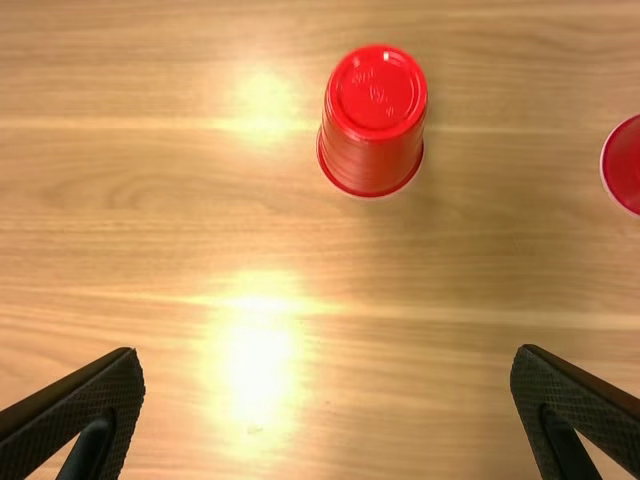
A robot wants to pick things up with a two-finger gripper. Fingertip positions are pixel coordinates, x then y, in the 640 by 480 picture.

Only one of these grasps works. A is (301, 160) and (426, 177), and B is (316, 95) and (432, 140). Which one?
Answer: B

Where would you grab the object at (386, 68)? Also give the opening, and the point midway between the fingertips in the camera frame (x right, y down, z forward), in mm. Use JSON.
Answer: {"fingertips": [[311, 113], [435, 136]], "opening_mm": 86, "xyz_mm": [34, -78, 268]}

